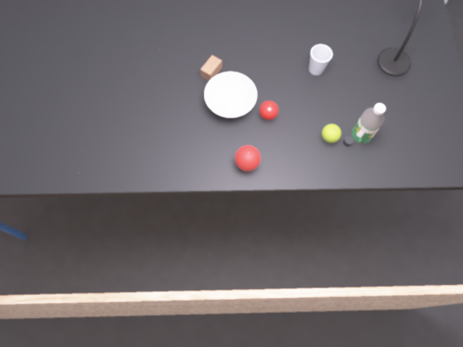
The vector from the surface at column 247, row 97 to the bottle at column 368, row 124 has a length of 0.4 m.
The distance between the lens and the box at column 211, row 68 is 1.4 m.
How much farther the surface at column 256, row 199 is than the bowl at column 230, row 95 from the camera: 0.7 m.
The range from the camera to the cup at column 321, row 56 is 1.4 m.
